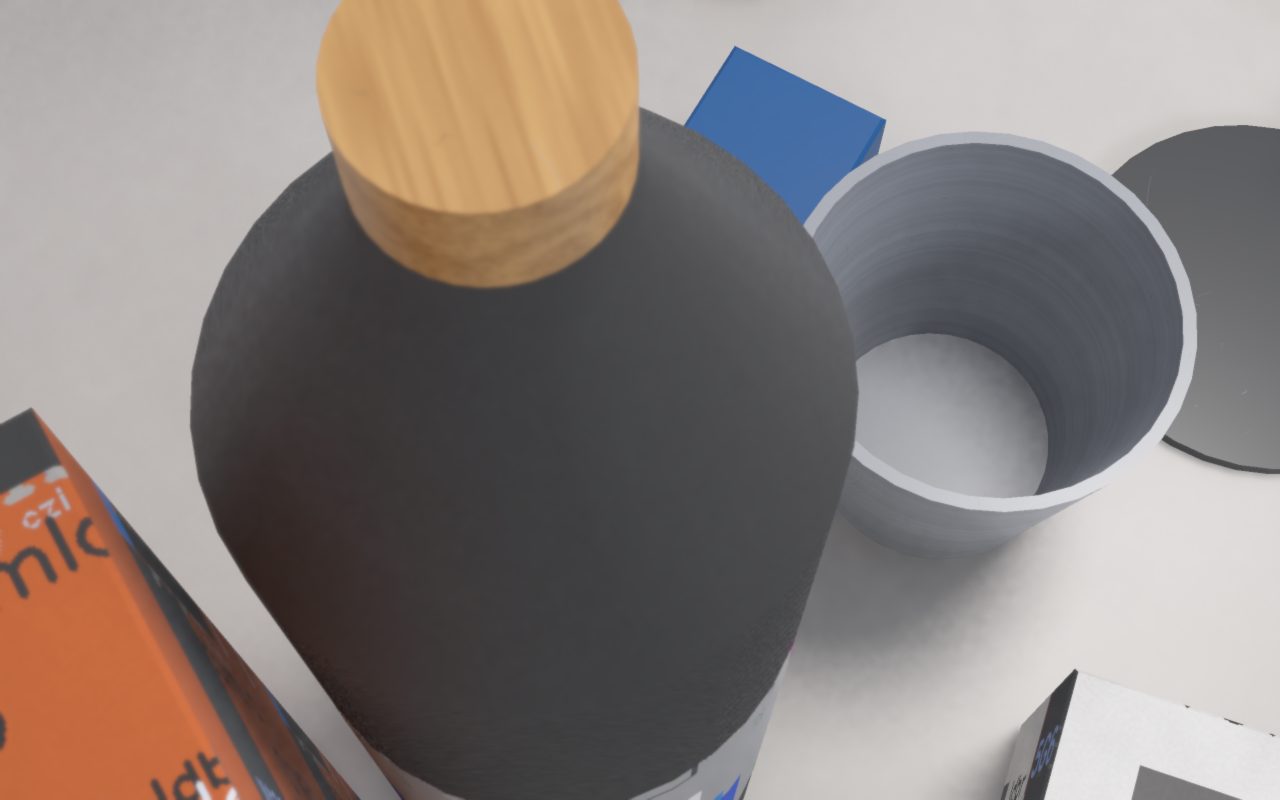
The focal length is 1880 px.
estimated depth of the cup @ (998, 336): 49.1cm
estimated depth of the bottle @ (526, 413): 20.0cm
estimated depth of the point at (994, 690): 46.9cm
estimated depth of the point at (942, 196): 44.7cm
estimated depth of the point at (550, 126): 17.3cm
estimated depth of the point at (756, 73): 48.2cm
